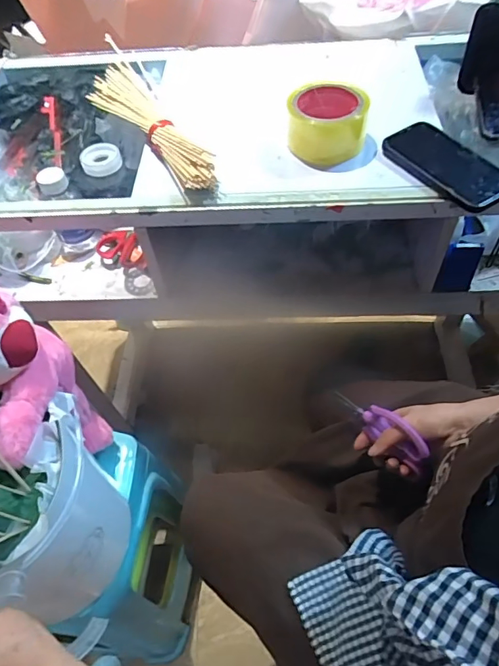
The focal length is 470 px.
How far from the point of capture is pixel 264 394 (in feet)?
4.387

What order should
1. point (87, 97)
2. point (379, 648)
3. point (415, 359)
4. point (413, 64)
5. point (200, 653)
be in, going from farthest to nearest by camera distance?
point (415, 359) → point (200, 653) → point (413, 64) → point (87, 97) → point (379, 648)

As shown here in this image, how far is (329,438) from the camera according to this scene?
2.147 feet

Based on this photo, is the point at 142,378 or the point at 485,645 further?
the point at 142,378

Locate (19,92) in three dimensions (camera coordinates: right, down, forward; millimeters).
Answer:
(-366, -383, 763)

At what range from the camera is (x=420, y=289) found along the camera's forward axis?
2.215 feet

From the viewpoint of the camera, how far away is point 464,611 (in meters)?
0.208

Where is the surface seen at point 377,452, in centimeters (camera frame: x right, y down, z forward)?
(14.8, 13.8, 53.4)

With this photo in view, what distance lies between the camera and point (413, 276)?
0.692 metres

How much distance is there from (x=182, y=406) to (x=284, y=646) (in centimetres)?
82.8

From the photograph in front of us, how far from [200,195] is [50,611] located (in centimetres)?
53.2

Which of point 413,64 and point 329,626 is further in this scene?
point 413,64

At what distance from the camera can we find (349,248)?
2.365 ft

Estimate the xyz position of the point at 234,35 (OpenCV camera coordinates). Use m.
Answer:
(-0.035, -0.707, 1.128)

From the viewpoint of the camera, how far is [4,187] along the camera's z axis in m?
0.798

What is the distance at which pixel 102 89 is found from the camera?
699 millimetres

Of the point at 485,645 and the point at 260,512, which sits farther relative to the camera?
the point at 260,512

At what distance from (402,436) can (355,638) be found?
0.682 feet

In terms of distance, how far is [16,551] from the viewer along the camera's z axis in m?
0.432

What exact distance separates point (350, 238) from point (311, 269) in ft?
0.253

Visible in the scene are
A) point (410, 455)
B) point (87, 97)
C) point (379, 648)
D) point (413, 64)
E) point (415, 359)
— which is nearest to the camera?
point (379, 648)

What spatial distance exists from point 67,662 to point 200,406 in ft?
3.050

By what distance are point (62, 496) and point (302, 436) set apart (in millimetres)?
879
